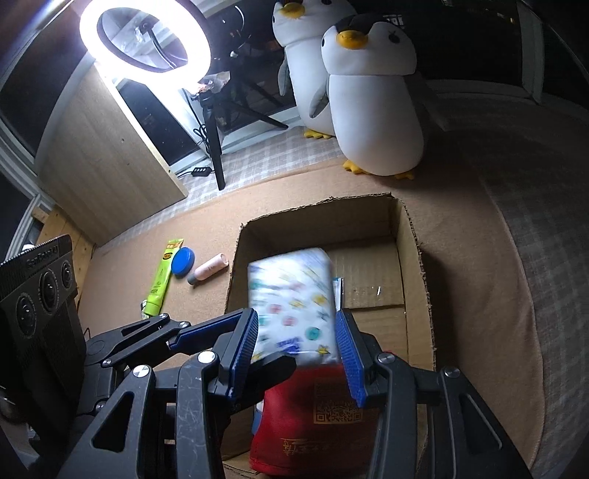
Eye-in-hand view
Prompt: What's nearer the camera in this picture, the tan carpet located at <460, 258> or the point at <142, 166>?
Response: The tan carpet located at <460, 258>.

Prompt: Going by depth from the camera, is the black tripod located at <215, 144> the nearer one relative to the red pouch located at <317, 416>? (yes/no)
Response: No.

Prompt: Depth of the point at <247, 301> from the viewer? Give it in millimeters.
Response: Approximately 202 millimeters.

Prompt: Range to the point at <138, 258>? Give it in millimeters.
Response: Approximately 435 millimeters.

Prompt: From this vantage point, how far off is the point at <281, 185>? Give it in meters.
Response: Approximately 0.348 meters.

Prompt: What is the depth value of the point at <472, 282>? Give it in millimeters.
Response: Approximately 177 millimeters.

